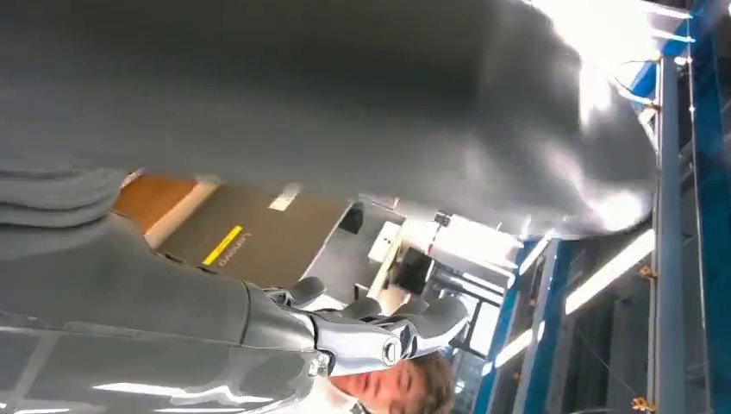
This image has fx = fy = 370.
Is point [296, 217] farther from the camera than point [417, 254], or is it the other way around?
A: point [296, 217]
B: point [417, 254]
B

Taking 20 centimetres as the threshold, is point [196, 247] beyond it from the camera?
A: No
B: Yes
B

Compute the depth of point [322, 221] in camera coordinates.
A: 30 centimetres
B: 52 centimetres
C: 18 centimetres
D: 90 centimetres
B

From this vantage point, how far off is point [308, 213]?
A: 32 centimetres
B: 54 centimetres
B

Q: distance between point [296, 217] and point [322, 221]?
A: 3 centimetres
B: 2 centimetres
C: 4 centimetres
C

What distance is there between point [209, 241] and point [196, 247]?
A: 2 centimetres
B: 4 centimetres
A

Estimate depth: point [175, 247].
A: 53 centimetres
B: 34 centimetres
A

